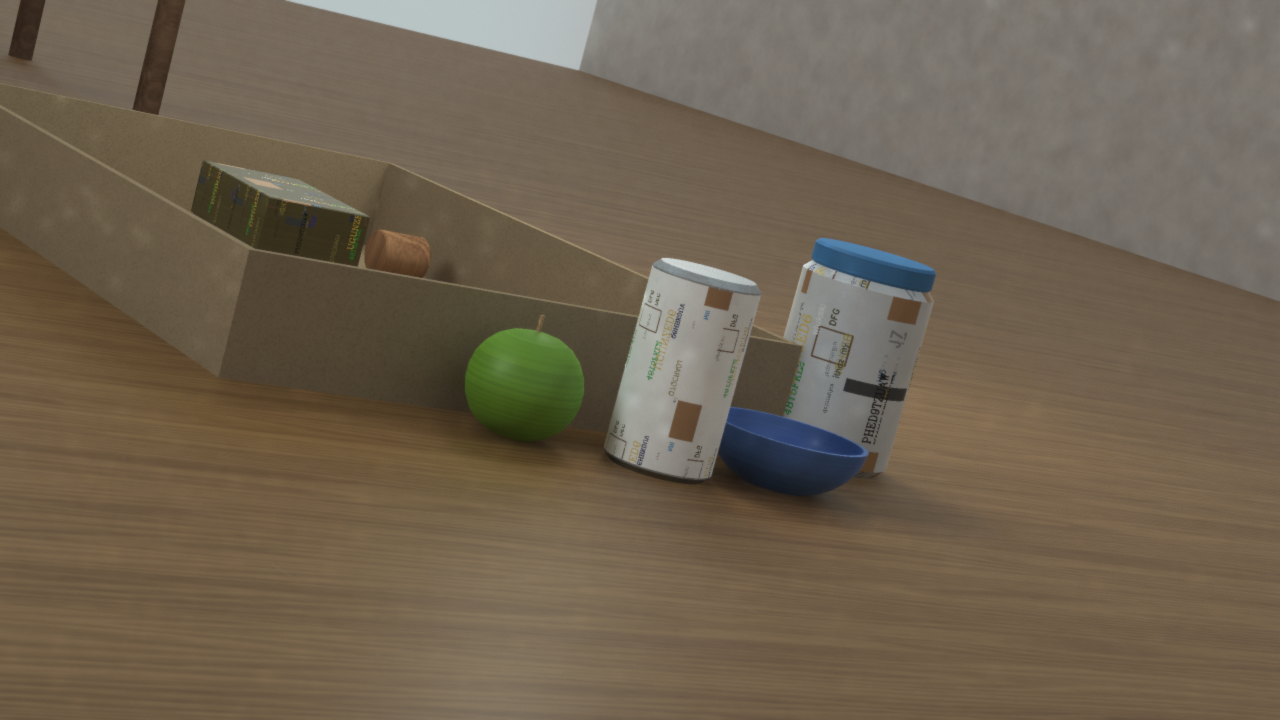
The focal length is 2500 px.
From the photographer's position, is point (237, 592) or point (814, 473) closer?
point (237, 592)

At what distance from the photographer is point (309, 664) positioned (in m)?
0.926

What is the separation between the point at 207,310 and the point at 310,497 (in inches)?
10.99

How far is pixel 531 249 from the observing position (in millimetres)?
1899

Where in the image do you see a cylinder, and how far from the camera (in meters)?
[397, 253], 1.934 meters

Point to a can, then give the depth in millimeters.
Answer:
(681, 371), 1441 millimeters

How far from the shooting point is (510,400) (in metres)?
1.424

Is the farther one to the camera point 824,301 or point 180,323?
point 824,301

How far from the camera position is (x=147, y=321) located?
149.7 cm

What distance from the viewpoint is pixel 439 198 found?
202.4 centimetres

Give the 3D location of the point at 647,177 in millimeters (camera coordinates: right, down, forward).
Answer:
(11, -273, 3738)

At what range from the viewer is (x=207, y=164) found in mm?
1807

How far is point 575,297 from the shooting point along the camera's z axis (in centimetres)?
184.0

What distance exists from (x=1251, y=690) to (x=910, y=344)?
0.390 m

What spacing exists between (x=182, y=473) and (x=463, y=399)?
351 millimetres

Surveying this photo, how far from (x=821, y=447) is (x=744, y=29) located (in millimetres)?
4932

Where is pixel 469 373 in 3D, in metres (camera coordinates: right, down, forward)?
(-0.099, 0.008, 1.444)

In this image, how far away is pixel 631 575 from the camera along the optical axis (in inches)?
47.26

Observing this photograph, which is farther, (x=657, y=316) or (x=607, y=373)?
(x=607, y=373)
